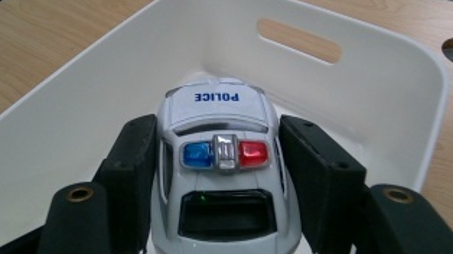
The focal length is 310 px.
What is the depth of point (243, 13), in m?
0.261
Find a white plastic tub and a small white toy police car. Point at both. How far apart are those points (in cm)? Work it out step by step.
White plastic tub: pixel (372, 95), depth ~ 23.2 cm
Small white toy police car: pixel (224, 202), depth ~ 7.9 cm
Difference across the image ~ 13.3 cm
Depth difference = 23.2 - 7.9 = 15.3 cm
Total distance = sqrt(difference across the image**2 + depth difference**2) = sqrt(13.3**2 + 15.3**2) = 20.3 cm
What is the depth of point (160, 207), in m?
0.085
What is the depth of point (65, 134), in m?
0.229
